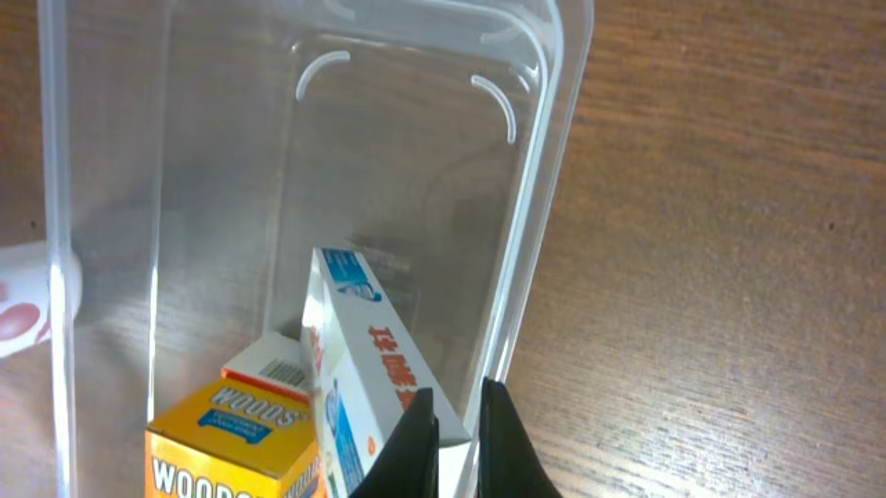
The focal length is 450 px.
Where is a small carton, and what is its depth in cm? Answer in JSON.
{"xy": [229, 443], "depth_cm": 16.1}
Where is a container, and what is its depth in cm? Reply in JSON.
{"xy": [272, 129], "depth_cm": 21.4}
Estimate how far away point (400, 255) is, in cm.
21.3
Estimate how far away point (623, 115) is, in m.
0.18
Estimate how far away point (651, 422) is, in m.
0.20
